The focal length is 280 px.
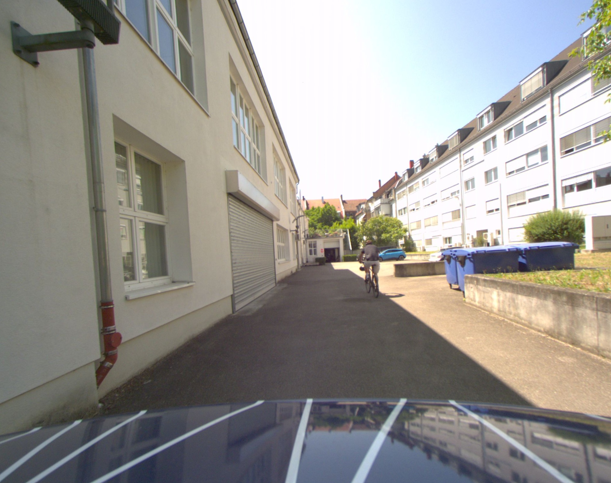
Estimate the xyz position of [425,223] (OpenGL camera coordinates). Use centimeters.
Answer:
(1834, 264, -4250)

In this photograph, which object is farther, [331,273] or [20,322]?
[331,273]

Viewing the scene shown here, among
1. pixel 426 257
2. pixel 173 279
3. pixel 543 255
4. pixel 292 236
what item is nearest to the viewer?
pixel 173 279

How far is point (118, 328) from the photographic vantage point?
3.33 meters

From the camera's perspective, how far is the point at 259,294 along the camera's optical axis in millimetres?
10236

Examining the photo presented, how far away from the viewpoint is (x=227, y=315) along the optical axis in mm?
6983

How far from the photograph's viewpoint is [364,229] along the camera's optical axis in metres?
48.9

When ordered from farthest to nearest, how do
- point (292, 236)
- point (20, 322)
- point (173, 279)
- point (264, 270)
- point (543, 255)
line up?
point (292, 236), point (264, 270), point (543, 255), point (173, 279), point (20, 322)

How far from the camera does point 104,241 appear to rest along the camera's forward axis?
3280mm

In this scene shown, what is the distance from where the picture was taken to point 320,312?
7.29m

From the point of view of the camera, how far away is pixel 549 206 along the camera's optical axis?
2171cm

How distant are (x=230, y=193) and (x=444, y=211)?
35855 mm

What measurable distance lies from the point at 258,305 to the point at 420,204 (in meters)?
40.9

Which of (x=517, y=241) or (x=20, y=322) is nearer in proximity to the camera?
(x=20, y=322)

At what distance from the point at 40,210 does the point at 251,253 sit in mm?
7203

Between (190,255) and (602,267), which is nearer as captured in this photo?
(190,255)

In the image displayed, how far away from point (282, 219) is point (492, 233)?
73.4ft

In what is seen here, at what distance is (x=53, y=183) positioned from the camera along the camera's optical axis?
8.55ft

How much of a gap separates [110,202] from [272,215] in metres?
8.46

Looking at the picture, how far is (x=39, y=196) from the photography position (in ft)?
8.03

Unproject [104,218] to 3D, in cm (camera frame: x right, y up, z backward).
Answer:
(-236, 26, -331)

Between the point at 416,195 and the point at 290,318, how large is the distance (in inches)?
1712

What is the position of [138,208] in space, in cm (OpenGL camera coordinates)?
(-293, 57, -495)
